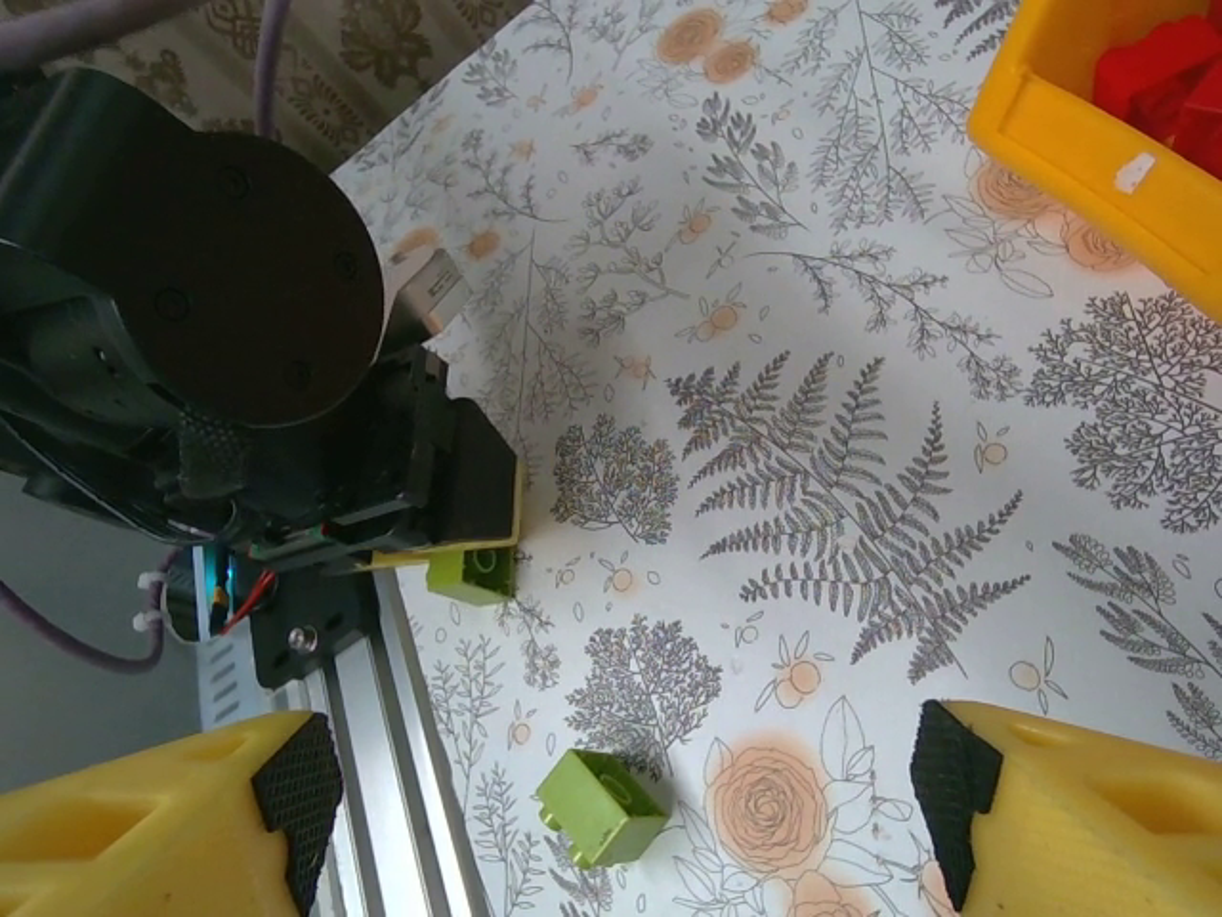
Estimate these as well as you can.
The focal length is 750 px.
Input: How wide must the gripper open to fit around the lime green brick at pixel [592, 797]? A rough figure will do. Reply in plain English.
Output: 41 mm or so.
